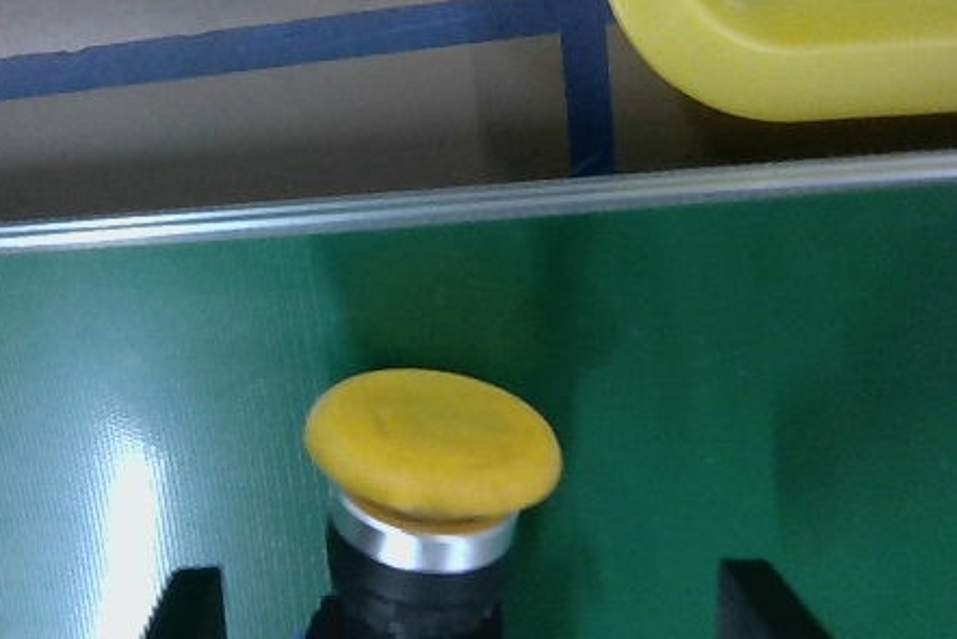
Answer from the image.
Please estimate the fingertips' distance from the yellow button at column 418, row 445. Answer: 2.8 cm
